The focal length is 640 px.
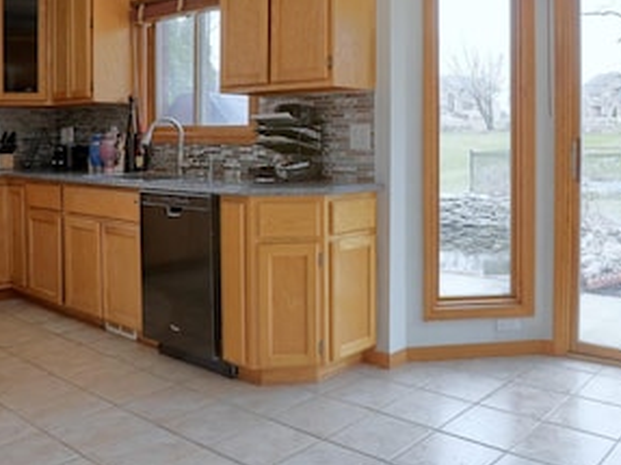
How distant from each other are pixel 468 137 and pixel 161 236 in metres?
1.64

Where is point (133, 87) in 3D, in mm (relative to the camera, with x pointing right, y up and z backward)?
(-1216, 1037, -4660)

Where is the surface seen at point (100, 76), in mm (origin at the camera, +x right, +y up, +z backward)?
(-1387, 1072, -4507)

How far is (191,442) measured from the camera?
8.50 feet

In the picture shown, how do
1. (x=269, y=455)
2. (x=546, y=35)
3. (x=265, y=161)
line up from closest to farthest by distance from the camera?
(x=269, y=455) < (x=546, y=35) < (x=265, y=161)

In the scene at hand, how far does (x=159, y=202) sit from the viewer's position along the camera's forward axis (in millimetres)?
3416

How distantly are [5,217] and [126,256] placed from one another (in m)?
1.46

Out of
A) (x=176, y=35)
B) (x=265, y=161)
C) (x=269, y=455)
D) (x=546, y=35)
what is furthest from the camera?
(x=176, y=35)

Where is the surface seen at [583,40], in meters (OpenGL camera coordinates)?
(1.37, 0.96, -2.97)

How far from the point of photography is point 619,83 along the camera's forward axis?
2909 mm

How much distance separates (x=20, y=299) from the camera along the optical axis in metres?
4.90

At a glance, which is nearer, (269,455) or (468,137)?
(269,455)

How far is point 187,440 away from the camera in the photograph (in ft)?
8.57

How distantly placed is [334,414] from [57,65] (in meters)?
3.37

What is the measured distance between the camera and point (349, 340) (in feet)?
10.4

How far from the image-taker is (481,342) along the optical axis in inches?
130

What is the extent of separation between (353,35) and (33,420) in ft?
6.91

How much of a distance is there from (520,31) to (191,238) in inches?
76.0

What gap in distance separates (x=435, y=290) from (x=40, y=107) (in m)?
3.57

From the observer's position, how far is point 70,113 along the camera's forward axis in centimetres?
532

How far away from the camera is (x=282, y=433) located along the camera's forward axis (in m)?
2.61

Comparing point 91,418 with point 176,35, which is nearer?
point 91,418

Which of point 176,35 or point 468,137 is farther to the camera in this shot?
point 176,35
